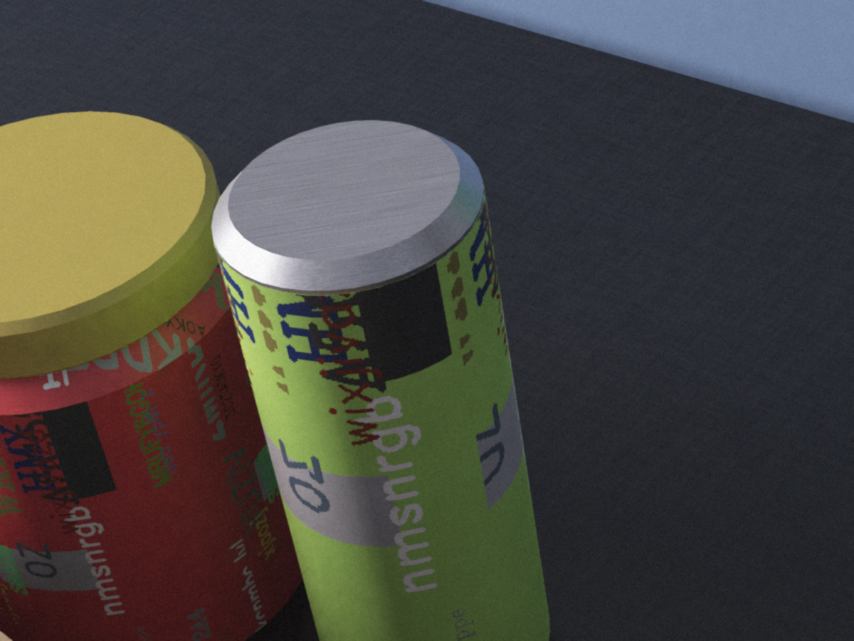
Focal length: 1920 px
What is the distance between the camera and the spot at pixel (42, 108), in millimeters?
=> Approx. 664 mm.
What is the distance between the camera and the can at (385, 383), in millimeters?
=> Approx. 363 mm.
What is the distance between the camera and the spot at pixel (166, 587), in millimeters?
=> Approx. 432 mm.
